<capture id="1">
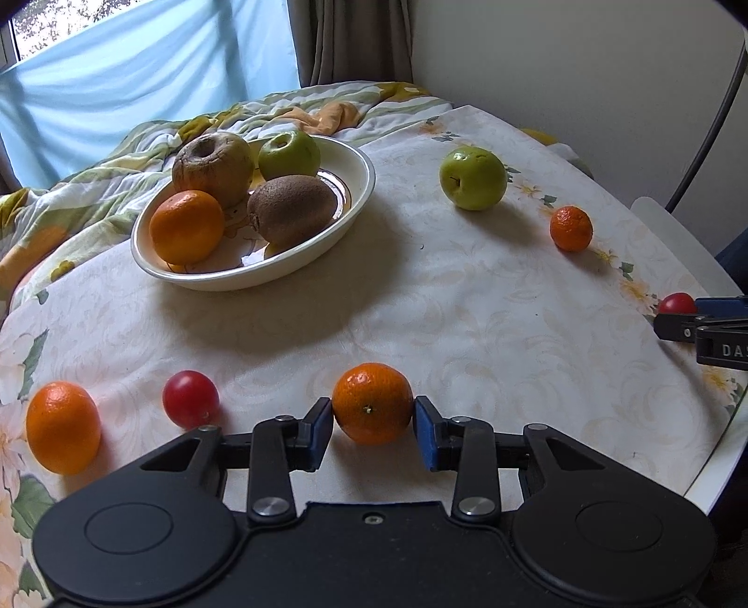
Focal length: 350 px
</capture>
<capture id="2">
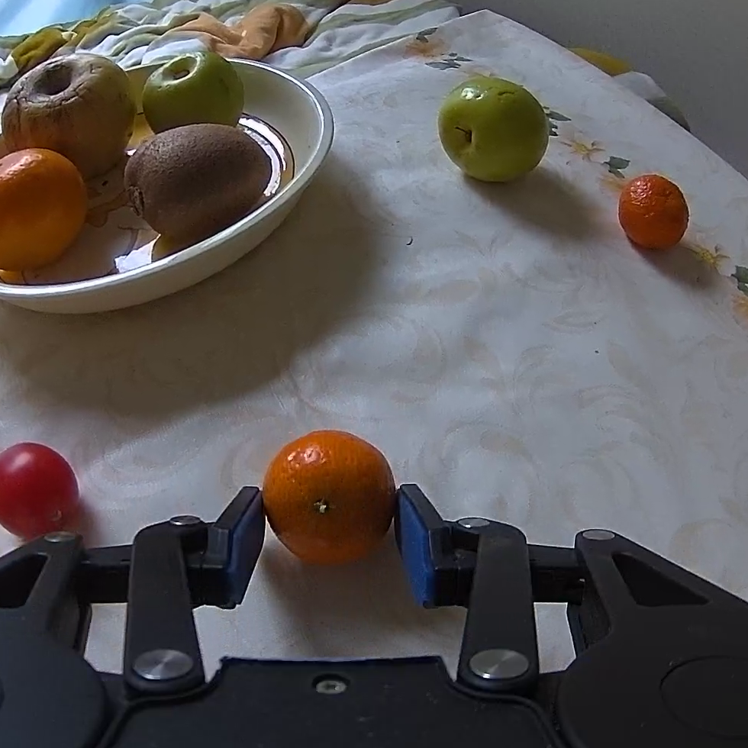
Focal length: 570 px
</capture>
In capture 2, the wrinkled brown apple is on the left.
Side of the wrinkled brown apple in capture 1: left.
